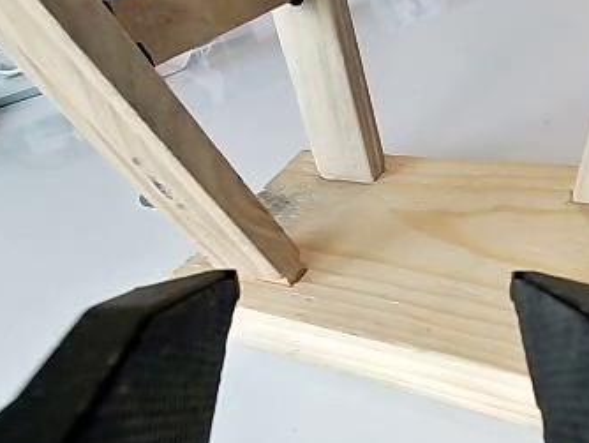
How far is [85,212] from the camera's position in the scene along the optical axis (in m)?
0.407

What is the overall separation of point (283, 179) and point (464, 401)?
0.554 feet

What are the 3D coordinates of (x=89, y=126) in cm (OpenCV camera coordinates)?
(-6.6, -3.1, 18.8)

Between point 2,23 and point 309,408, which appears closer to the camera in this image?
point 2,23

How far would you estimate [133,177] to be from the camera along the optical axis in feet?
0.670

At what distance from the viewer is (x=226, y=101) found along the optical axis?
1.739 feet

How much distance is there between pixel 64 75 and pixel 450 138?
0.242 meters

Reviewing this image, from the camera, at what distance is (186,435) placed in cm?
8.0

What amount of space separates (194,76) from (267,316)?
0.465 metres

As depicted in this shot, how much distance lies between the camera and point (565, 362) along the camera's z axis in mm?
72

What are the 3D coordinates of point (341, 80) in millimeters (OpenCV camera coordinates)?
(22, -64, 247)

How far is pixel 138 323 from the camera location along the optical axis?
0.239 ft

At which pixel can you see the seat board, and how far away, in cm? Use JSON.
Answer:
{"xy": [498, 267], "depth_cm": 20.4}

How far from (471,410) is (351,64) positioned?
157 millimetres

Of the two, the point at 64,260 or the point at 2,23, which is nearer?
the point at 2,23

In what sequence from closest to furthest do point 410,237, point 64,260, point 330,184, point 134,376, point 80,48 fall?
point 134,376 → point 80,48 → point 410,237 → point 330,184 → point 64,260

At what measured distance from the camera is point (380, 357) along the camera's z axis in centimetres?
19.6

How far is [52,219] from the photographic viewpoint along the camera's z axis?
1.356 ft
